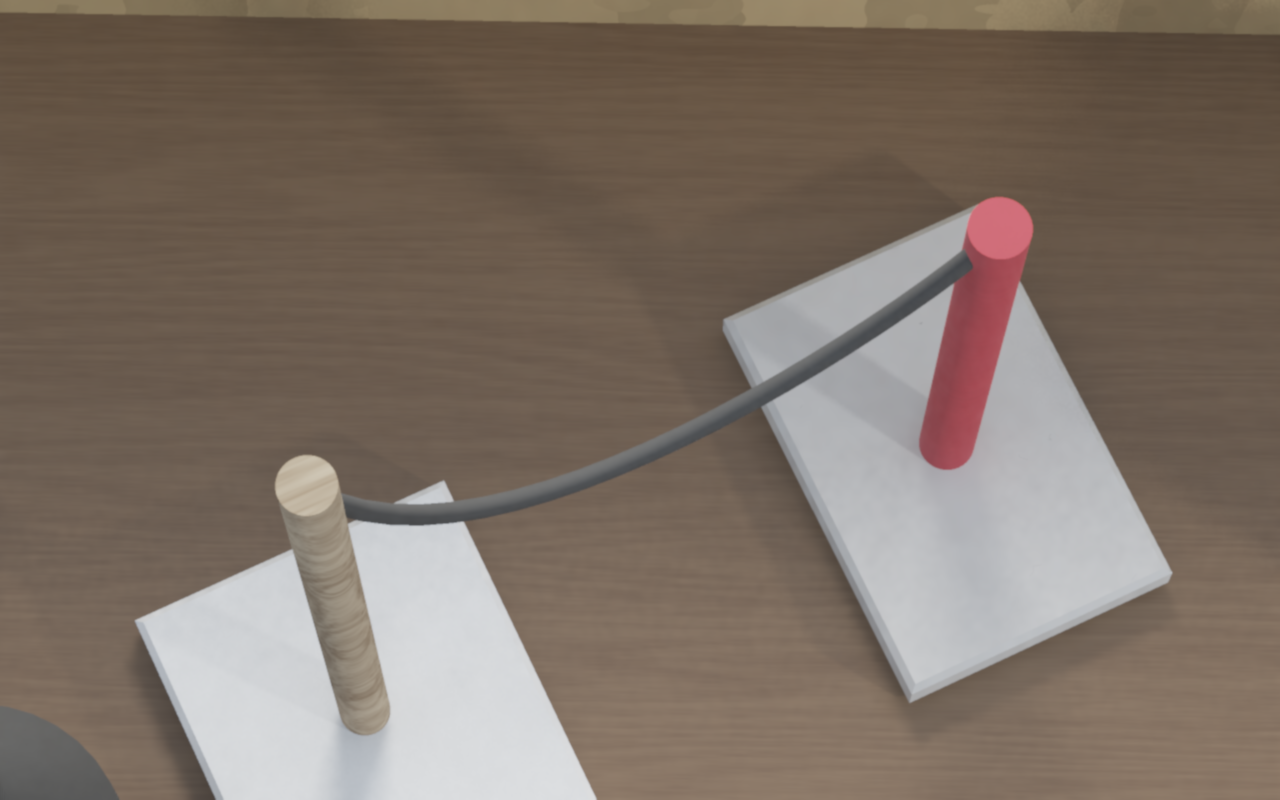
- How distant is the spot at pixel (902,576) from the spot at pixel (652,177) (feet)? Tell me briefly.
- Somewhere around 0.5 ft.
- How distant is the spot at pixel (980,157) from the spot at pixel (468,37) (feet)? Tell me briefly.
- Somewhere around 0.5 ft.
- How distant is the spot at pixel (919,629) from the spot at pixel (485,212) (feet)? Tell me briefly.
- Somewhere around 0.6 ft.
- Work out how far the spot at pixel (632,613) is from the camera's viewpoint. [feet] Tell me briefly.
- Estimated at 4.3 ft.
